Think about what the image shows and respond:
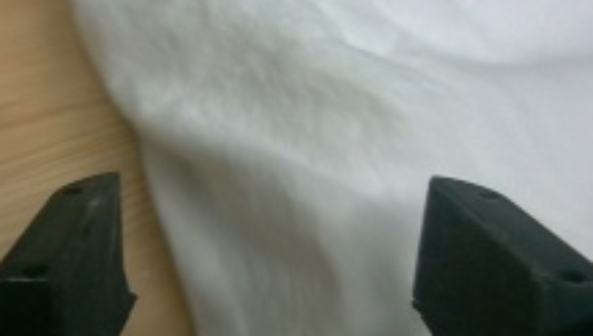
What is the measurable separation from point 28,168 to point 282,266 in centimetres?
7.8

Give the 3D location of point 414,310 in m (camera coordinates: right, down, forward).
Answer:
(0.021, 0.026, 0.110)

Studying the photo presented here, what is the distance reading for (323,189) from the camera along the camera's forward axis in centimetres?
11.4

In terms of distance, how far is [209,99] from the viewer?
13.3cm

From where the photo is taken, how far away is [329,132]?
0.412 feet

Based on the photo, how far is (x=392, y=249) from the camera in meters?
0.113

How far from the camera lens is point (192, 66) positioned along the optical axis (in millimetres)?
141

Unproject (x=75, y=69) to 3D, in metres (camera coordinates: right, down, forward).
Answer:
(-0.065, -0.029, 0.169)

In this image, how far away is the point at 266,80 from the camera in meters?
0.134

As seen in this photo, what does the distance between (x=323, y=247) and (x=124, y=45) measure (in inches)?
3.35

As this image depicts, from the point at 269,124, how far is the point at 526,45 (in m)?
0.128

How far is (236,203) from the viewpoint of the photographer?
120 millimetres

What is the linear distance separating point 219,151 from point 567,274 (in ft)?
0.224

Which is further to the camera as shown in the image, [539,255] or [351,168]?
[351,168]

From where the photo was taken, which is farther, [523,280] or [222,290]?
[222,290]

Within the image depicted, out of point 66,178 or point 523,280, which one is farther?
point 66,178

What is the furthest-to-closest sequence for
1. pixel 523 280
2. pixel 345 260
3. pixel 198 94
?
pixel 198 94 > pixel 345 260 > pixel 523 280

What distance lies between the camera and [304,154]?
0.120m

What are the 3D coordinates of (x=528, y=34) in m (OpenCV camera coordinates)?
(0.079, -0.046, 0.220)

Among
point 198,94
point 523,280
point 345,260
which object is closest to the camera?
point 523,280

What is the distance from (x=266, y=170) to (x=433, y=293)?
0.125 ft

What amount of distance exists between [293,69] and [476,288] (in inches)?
2.68

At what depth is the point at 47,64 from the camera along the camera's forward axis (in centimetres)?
16.7
